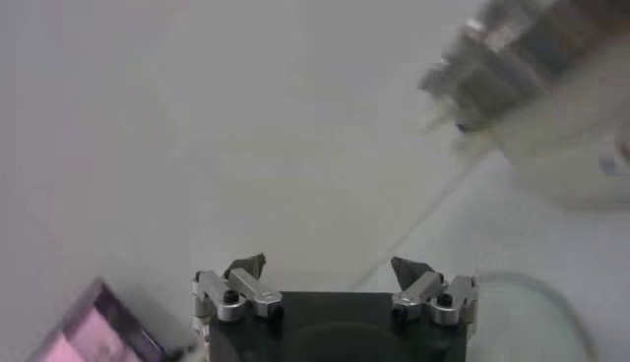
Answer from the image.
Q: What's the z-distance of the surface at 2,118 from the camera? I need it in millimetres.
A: 768 millimetres
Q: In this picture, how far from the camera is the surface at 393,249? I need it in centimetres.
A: 70.5 centimetres
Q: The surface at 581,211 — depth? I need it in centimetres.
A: 35.4 centimetres
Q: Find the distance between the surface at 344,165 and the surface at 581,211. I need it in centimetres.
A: 42.1 centimetres
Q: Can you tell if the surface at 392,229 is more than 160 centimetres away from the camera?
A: Nope
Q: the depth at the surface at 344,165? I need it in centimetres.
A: 69.7 centimetres
